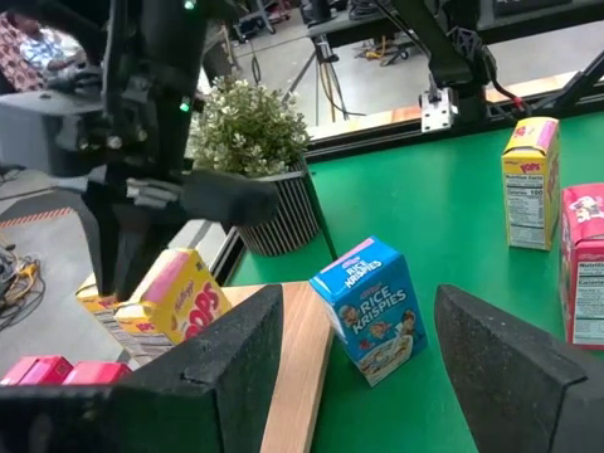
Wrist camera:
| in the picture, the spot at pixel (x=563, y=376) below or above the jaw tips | below |
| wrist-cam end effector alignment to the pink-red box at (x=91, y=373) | 0.161 meters left, then 0.121 meters down |
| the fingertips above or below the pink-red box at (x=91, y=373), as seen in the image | above |
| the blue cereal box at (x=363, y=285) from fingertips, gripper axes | 0.021 meters right, then 0.095 meters down, then 0.191 meters forward |
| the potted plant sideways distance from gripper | 0.101 meters left |
